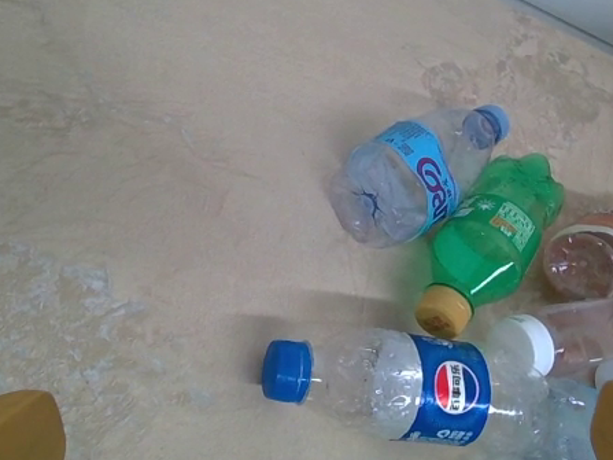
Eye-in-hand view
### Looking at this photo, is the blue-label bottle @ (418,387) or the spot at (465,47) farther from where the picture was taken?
spot at (465,47)

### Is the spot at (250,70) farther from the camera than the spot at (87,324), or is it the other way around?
spot at (250,70)

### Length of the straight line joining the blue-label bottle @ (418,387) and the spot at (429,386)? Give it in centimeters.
0.6

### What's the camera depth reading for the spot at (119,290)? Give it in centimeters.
27.2

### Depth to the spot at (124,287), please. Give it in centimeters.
27.3

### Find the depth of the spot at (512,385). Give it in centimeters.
28.8

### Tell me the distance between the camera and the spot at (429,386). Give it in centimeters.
27.0

